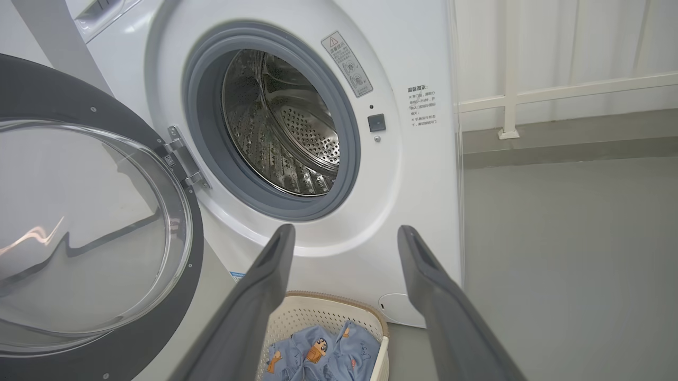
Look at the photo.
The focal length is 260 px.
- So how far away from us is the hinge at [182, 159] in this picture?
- 532 mm
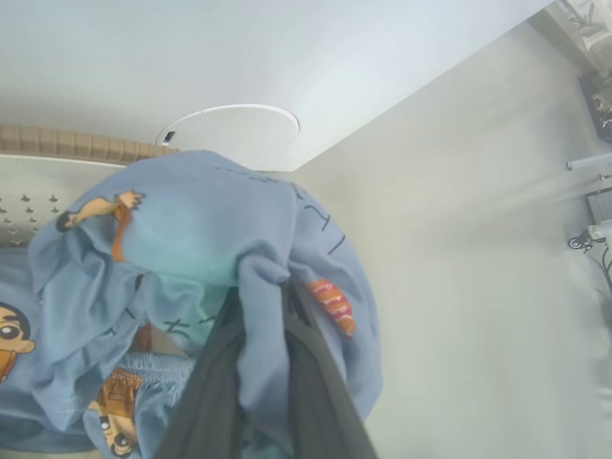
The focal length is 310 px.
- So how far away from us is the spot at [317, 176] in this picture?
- 444 mm
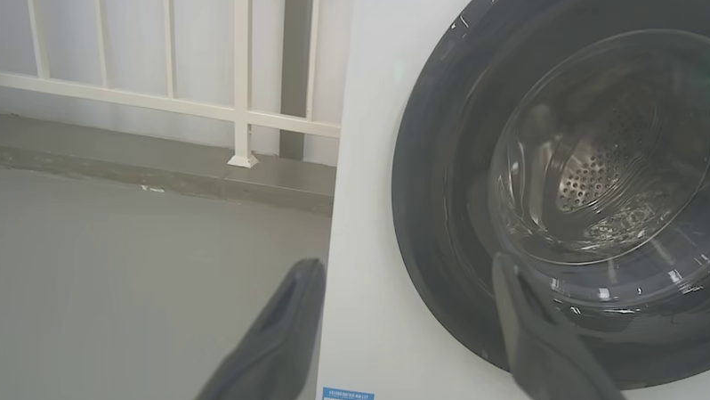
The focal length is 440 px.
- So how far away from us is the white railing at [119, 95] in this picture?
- 1382 mm
